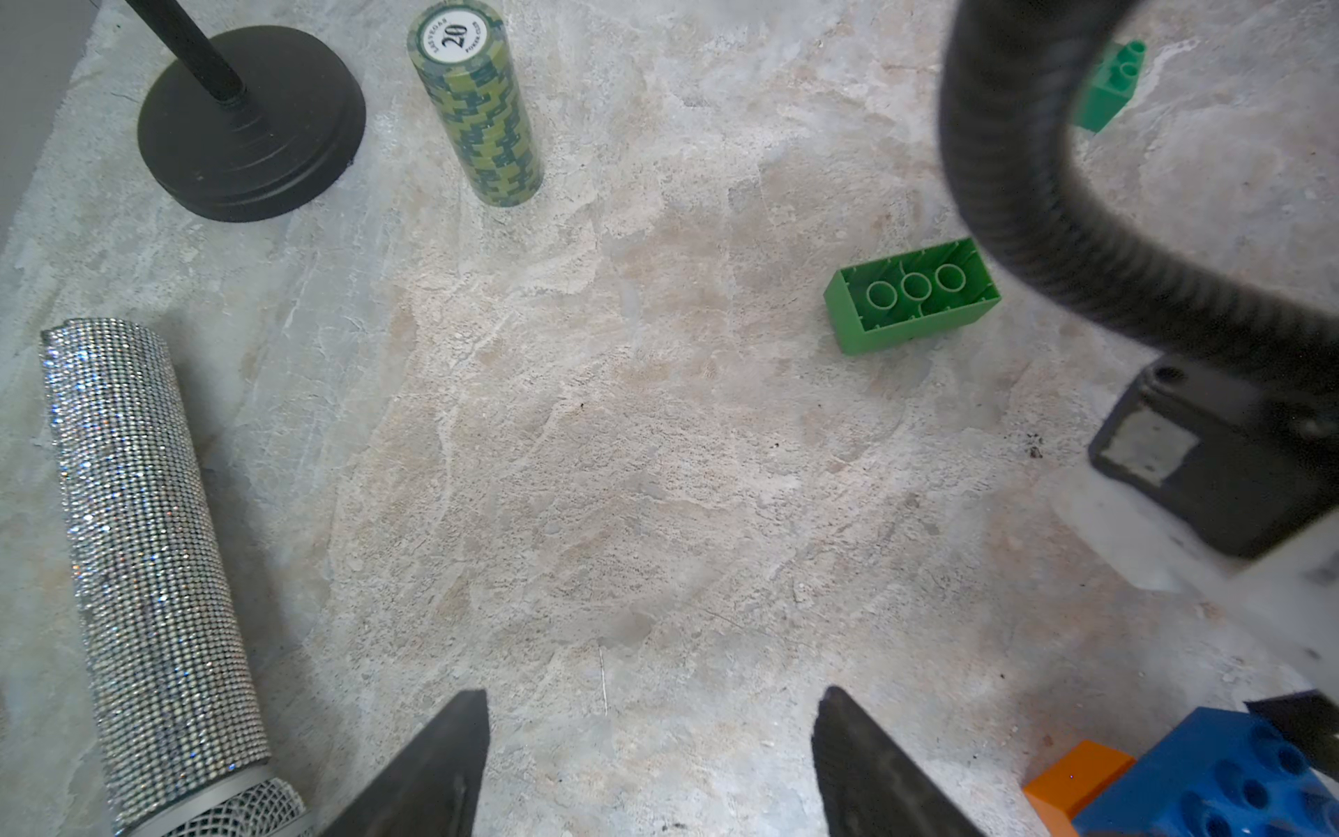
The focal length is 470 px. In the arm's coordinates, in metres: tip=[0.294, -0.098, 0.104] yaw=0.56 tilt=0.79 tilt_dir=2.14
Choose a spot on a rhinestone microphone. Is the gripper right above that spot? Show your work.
Rhinestone microphone: at (145, 544)
Where the gripper would land: (652, 654)
Gap right in the image ≈ -0.181 m
Gap up in the image ≈ 0.037 m
Image right, in the arm's axes = (cos(yaw), sin(yaw)) = (cos(0.56), sin(0.56)) = (0.847, 0.531)
Image up, in the arm's axes = (-sin(yaw), cos(yaw)) = (-0.531, 0.847)
Move = gap right × image right + gap up × image up = -0.181 × (0.847, 0.531) + 0.037 × (-0.531, 0.847) = (-0.173, -0.065) m
Goal = tip + move = (0.294, -0.098) + (-0.173, -0.065) = (0.121, -0.163) m
Distance to move = √((-0.173)² + (-0.065)²) = 0.185 m
Lined up (within 0.02 m)? 0.185 ≥ 0.02, so no
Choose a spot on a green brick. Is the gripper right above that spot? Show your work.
Green brick: at (912, 292)
Where the gripper would land: (652, 654)
Gap right in the image ≈ 0.116 m
Gap up in the image ≈ 0.140 m
Image right, in the arm's axes = (cos(yaw), sin(yaw)) = (cos(0.56), sin(0.56)) = (0.847, 0.531)
Image up, in the arm's axes = (-sin(yaw), cos(yaw)) = (-0.531, 0.847)
Move = gap right × image right + gap up × image up = 0.116 × (0.847, 0.531) + 0.140 × (-0.531, 0.847) = (0.024, 0.180) m
Goal = tip + move = (0.294, -0.098) + (0.024, 0.180) = (0.318, 0.082) m
Distance to move = √(0.024² + 0.180²) = 0.182 m
Lined up (within 0.02 m)? 0.182 ≥ 0.02, so no
